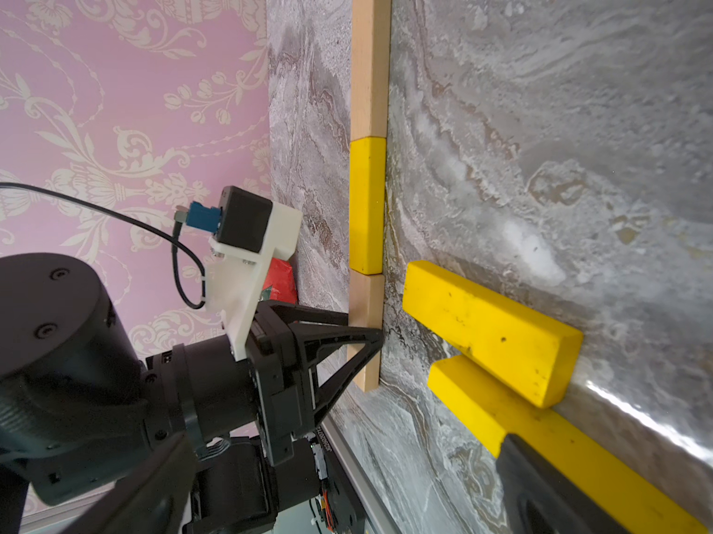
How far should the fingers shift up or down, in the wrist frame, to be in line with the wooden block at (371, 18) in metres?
Target offset 0.135 m up.

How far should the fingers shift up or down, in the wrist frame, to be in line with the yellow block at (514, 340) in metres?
Target offset 0.008 m up.

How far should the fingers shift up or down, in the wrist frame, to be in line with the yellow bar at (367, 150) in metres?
Target offset 0.062 m up.

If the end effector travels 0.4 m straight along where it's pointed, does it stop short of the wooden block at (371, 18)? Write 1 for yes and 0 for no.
0

